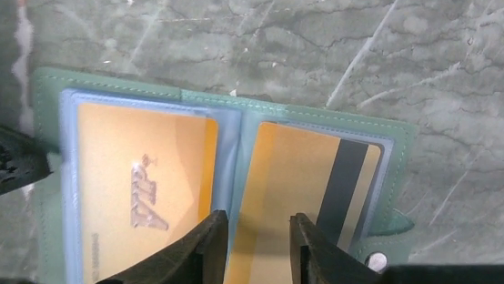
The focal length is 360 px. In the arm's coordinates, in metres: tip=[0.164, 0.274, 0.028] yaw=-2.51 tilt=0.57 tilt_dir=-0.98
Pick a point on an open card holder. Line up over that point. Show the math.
Open card holder: at (47, 125)
Going straight down, the gripper lands at: (264, 202)
Error right in the picture ≈ -0.091 m
Error up in the picture ≈ 0.036 m
Picture right, in the arm's axes = (cos(yaw), sin(yaw)) = (cos(-2.51), sin(-2.51)) = (-0.807, -0.590)
Picture up, in the arm's axes = (-sin(yaw), cos(yaw)) = (0.590, -0.807)
Move = error right × picture right + error up × picture up = -0.091 × (-0.807, -0.590) + 0.036 × (0.590, -0.807) = (0.095, 0.025) m
Goal = tip + move = (0.164, 0.274) + (0.095, 0.025) = (0.259, 0.299) m
Length of the move = √(0.095² + 0.025²) = 0.098 m
Lined up before the move (within 0.02 m)? 0.098 ≥ 0.02, so no
